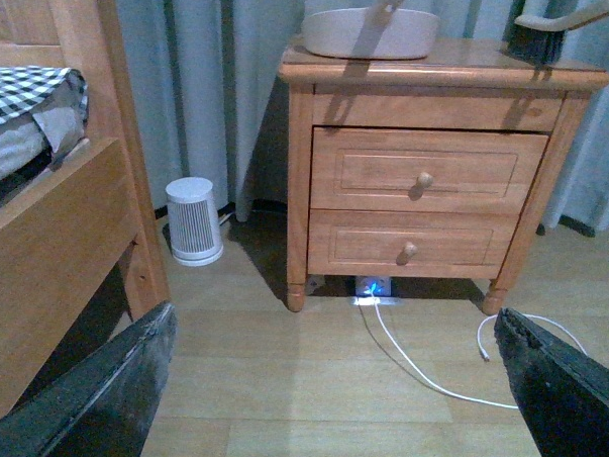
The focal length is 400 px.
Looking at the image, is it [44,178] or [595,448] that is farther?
[44,178]

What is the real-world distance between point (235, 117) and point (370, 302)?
21.92 inches

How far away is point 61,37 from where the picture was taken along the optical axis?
0.521m

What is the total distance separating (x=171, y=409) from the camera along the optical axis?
2.192 feet

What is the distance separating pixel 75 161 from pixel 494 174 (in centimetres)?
65.0

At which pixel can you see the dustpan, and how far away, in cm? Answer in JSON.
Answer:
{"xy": [535, 43], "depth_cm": 65.6}

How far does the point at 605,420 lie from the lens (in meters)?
0.069

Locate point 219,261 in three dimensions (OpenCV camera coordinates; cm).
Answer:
(-21.7, 8.4, 102.9)

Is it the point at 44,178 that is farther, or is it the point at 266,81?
the point at 266,81

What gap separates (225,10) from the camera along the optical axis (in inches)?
35.98

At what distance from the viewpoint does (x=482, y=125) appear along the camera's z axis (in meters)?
0.660

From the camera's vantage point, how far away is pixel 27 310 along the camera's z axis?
1.282 ft

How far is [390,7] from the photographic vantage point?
1.951 feet

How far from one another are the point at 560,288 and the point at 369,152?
62.4cm

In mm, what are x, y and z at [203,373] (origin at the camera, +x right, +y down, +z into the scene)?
(-186, 267, 734)

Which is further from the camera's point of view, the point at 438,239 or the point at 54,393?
the point at 438,239

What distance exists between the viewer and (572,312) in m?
0.882
